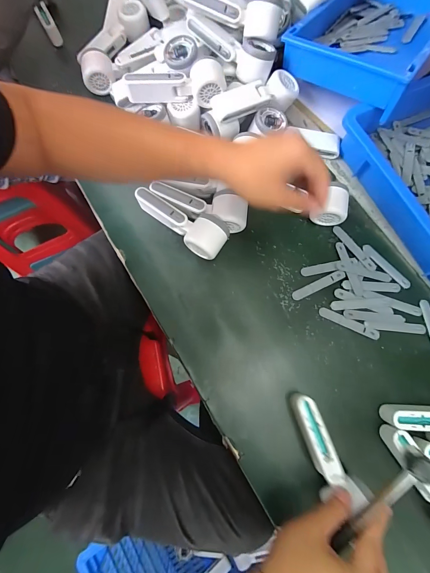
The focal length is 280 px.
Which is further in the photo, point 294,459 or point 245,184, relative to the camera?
point 294,459

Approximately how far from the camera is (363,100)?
45.1 centimetres

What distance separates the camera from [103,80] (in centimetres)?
50.6

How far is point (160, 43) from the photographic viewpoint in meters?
0.520

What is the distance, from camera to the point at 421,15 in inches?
20.08

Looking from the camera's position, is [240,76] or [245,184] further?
[240,76]

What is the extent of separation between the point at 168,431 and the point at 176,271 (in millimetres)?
293

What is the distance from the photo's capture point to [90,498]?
0.394 meters

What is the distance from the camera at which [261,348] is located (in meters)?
0.438

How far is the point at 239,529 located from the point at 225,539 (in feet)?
0.095

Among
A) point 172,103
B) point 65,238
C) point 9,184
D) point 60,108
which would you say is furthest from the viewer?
point 65,238

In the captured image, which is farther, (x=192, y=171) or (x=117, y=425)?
(x=117, y=425)

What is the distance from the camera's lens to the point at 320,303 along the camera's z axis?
45.2 cm

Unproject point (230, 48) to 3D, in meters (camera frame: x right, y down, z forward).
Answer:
(0.027, -0.419, 0.464)

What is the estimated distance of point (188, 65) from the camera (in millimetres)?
454

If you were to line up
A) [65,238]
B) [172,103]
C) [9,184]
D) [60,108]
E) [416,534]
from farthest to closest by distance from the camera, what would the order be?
1. [65,238]
2. [9,184]
3. [172,103]
4. [416,534]
5. [60,108]

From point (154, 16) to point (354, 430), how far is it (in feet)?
2.708

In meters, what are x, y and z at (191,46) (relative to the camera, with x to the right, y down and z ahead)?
(-0.042, -0.414, 0.455)

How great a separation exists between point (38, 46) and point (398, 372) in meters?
0.929

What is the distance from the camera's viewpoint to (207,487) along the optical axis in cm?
47.0

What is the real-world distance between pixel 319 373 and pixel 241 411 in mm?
131

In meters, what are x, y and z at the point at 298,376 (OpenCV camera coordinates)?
(0.128, 0.137, 0.431)

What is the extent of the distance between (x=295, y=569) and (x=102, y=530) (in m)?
0.296
